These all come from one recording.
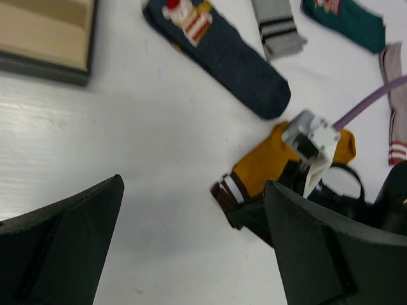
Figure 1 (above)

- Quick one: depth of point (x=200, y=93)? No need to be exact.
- 34 cm
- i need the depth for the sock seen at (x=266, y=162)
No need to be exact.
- 39 cm
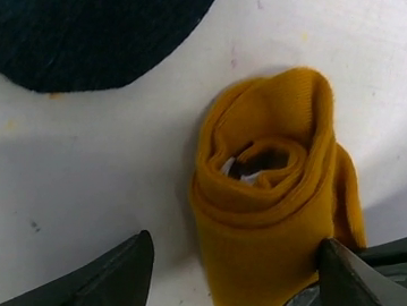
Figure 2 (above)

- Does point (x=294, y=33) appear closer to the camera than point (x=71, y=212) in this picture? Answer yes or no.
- no
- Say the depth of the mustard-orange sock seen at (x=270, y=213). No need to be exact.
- 14 cm
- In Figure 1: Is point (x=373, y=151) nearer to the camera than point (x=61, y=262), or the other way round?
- point (x=61, y=262)
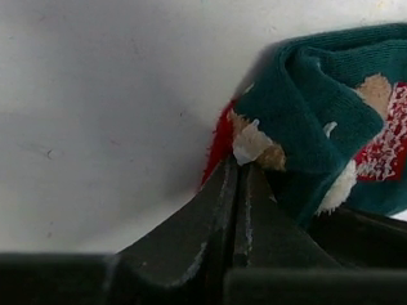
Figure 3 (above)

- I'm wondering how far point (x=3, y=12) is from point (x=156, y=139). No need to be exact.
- 5 cm
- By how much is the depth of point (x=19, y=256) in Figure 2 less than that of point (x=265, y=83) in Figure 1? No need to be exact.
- 25 cm
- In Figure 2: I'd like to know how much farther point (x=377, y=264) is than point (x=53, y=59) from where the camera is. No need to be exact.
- 6 cm
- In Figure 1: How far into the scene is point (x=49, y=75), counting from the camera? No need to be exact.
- 23 cm
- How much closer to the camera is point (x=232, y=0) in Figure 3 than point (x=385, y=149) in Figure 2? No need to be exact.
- 9 cm
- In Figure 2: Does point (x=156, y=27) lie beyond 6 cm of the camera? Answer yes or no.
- yes
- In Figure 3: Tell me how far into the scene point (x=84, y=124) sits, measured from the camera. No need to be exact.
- 13 cm
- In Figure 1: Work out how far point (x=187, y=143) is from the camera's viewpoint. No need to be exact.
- 33 cm
